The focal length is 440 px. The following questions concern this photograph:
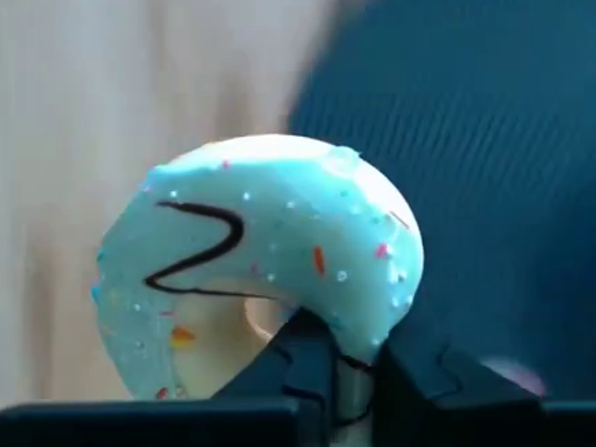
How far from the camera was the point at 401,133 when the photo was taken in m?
0.217

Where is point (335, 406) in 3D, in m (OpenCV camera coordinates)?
(0.007, 0.034, 0.082)

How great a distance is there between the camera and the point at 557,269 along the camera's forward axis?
0.662ft

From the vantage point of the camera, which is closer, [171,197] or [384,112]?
[171,197]

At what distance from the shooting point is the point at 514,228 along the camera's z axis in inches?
8.11

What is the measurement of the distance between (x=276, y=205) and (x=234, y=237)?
11mm

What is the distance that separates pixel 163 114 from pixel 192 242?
0.521 feet

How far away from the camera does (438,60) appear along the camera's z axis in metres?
0.223

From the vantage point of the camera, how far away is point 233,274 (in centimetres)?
8.9

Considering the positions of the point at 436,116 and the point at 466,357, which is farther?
the point at 436,116

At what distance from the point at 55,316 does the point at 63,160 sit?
78mm

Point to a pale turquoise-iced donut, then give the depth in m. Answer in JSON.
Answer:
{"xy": [259, 263], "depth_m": 0.086}

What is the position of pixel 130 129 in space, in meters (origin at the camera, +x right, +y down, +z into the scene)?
(-0.085, -0.048, 0.227)

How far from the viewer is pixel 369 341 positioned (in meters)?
0.082

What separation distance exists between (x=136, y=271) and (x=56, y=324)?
149mm

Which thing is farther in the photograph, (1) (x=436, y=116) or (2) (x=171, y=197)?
(1) (x=436, y=116)

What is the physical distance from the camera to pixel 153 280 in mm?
95

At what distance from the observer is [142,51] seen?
0.768ft
